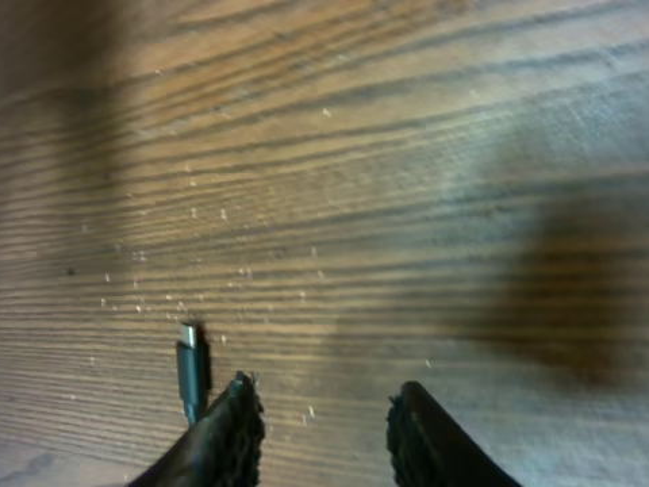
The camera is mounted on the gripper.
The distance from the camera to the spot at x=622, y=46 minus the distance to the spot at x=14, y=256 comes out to -10.7 cm.
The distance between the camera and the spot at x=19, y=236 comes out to 19.8 cm.
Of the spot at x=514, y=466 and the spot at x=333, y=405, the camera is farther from the spot at x=333, y=405.
